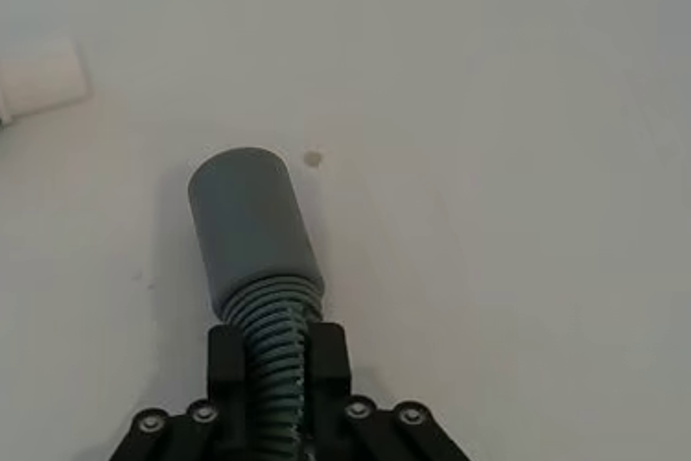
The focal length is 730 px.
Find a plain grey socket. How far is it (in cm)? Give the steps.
Pixel: (255, 231)
Edges: (199, 243), (299, 212)
Apparent size = sqrt((299 - 199)**2 + (243 - 212)**2) = 105 px
Physical size ~ 2.5 cm
Distance from the camera = focal length * physical size / apparent size = 730 * 2.5 / 105 = 17.4 cm
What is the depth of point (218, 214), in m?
0.177
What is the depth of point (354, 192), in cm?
18.7
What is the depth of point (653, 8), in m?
0.215
